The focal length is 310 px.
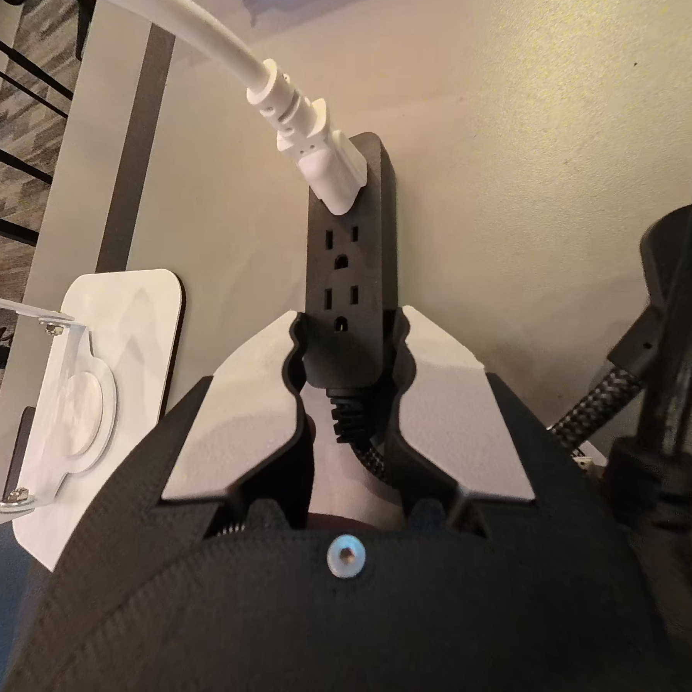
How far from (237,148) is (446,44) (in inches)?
5.69

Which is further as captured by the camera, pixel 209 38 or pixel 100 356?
pixel 100 356

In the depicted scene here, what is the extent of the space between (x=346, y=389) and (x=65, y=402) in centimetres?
24.7

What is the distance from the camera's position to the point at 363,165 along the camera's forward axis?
134 millimetres

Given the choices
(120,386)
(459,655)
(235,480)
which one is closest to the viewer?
(459,655)

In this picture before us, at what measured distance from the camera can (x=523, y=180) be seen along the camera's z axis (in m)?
0.132

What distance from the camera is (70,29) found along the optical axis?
258.1 centimetres

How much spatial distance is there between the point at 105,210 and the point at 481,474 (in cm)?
37.2

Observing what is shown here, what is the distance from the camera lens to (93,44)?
364 millimetres

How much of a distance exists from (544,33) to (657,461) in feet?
0.593

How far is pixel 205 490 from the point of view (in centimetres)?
6.3

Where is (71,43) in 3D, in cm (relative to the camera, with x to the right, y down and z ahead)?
(-222.4, -245.8, 250.1)

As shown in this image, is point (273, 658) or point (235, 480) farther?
point (235, 480)

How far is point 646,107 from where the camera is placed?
116 mm

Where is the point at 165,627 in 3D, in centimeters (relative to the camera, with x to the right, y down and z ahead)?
(-2.4, 3.8, 4.3)

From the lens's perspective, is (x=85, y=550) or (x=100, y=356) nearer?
(x=85, y=550)

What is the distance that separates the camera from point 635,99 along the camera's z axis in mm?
118

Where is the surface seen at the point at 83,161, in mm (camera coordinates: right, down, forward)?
(-277, -195, 327)

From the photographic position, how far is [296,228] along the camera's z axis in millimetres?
185

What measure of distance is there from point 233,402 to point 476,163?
14.7 cm

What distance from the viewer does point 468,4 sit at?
15.6cm

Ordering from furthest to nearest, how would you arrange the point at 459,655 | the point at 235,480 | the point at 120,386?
the point at 120,386 → the point at 235,480 → the point at 459,655

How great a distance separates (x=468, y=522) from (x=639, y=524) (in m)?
0.049
